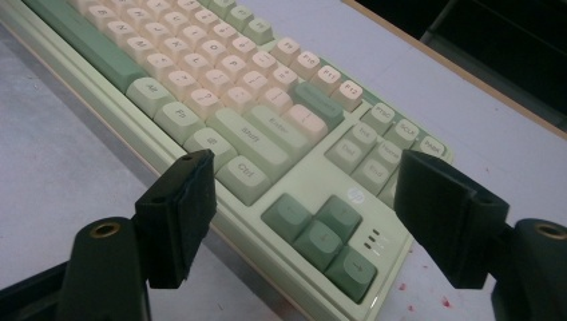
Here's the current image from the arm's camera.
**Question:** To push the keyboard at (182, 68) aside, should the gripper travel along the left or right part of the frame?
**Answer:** left

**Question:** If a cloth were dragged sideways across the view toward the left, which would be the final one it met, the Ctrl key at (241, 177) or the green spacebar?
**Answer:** the green spacebar

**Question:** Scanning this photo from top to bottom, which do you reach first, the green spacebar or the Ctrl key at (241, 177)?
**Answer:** the green spacebar

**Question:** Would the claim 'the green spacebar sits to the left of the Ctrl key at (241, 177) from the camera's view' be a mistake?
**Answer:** no

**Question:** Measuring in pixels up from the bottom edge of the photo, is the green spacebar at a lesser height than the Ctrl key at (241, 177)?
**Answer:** no

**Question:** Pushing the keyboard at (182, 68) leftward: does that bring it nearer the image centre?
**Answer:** no

